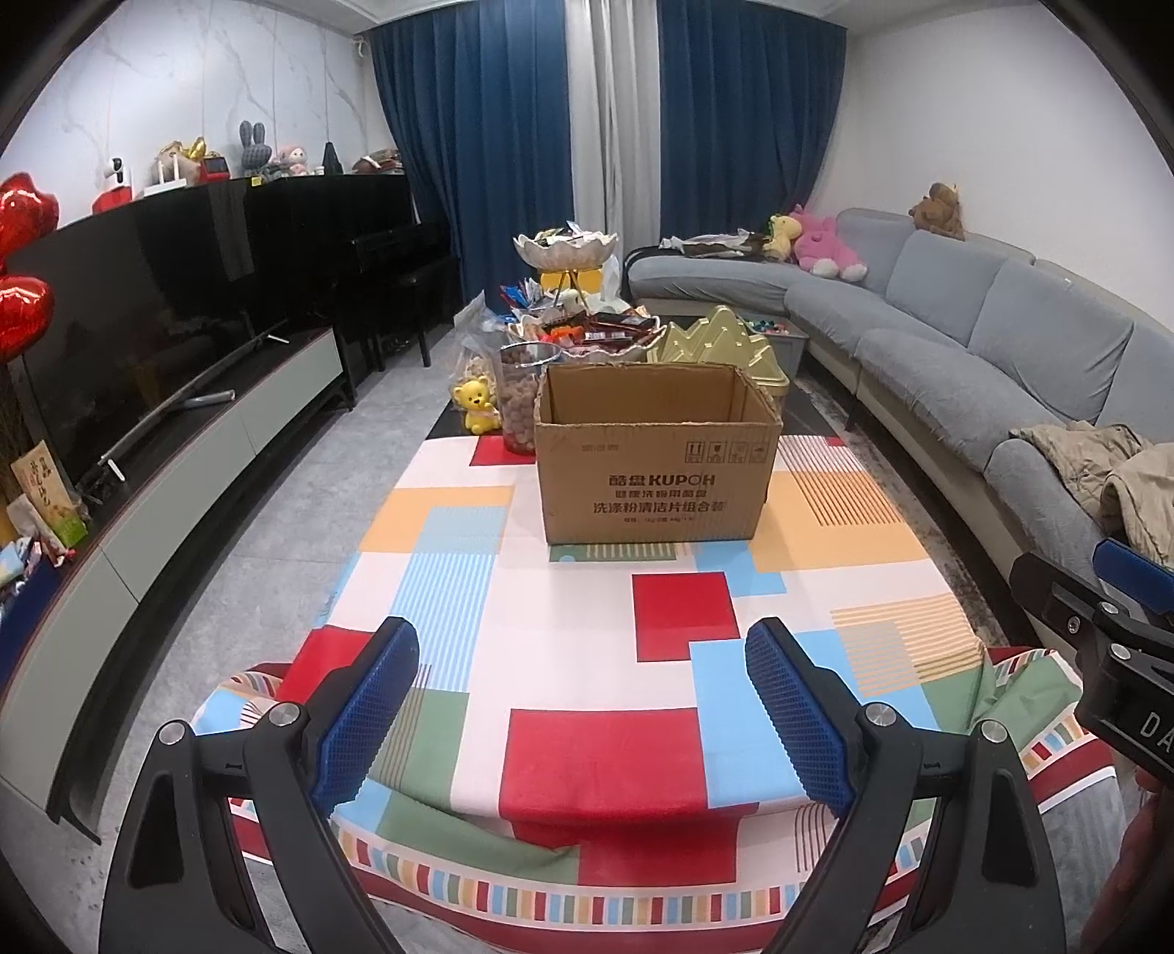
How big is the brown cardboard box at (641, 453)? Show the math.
Actual span ≈ 22.7 cm
Edges: (537, 453), (775, 453)
Span in pixels = 775 - 537 = 238 px
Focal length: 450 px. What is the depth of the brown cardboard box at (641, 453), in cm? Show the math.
Distance from the camera = focal length × actual span / span in pixels = 450 × 22.7 / 238 = 42.9 cm
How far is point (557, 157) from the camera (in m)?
2.135
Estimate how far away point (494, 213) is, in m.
2.334
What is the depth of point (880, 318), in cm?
132.2
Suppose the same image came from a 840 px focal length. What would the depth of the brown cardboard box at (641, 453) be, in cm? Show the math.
Distance from the camera = focal length × actual span / span in pixels = 840 × 22.7 / 238 = 80.1 cm
